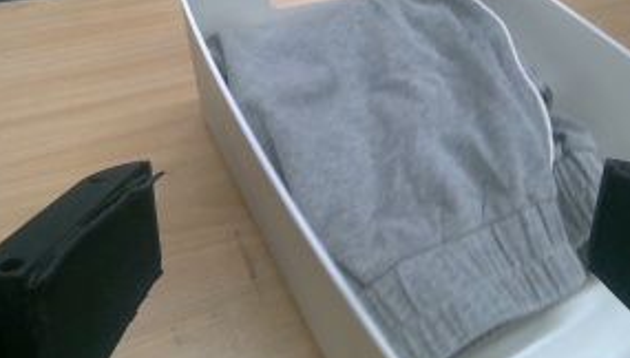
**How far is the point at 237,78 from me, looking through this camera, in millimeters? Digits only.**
239

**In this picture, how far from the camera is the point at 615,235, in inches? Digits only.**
3.4

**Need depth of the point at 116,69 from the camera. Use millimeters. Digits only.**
330

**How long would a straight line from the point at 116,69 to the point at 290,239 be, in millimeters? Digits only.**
221

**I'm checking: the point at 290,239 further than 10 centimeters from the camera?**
Yes.

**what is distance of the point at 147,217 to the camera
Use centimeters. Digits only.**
8.8

